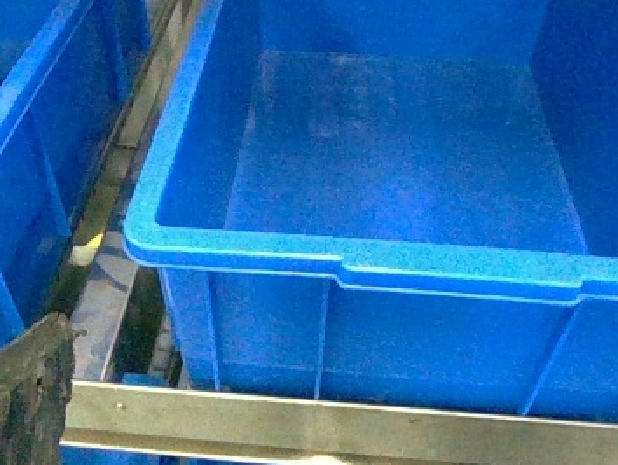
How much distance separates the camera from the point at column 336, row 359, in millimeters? Around 435 millimeters
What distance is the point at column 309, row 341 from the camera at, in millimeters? Around 422 millimeters
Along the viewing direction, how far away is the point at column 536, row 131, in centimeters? Around 70.3 centimeters
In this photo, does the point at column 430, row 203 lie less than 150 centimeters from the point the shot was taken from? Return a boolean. True
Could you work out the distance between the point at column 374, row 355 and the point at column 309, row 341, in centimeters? Around 4.1 centimeters
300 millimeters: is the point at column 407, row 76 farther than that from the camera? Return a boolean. True
